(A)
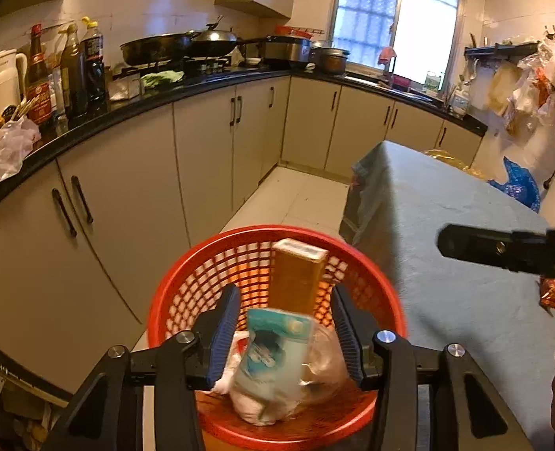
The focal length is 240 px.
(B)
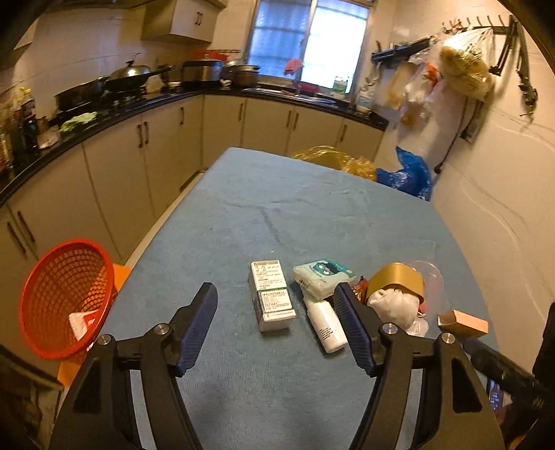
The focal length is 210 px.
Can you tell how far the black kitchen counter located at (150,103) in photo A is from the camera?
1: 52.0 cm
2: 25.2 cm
1
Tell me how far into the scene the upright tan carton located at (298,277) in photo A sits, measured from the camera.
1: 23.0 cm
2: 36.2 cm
1
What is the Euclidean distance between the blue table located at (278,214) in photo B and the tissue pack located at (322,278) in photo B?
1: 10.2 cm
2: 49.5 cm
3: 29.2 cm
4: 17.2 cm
4
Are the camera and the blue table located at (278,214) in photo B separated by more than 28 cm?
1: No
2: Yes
2
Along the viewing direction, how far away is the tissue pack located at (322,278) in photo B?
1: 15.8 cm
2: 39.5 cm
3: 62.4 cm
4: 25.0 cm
4
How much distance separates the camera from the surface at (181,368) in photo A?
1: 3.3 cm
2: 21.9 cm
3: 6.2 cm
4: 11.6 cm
3
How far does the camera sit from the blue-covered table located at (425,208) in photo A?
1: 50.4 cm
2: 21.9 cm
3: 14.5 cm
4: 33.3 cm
4
